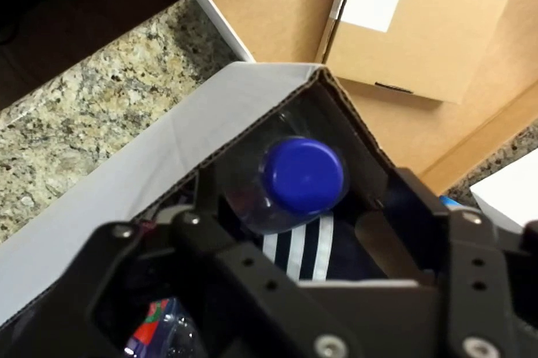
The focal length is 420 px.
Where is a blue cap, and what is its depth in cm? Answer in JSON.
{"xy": [304, 171], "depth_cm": 16.2}
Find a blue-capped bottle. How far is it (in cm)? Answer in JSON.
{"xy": [281, 171], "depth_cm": 16.2}
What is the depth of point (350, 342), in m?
0.070
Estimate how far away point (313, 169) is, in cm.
16.2
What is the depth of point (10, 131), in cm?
40.6
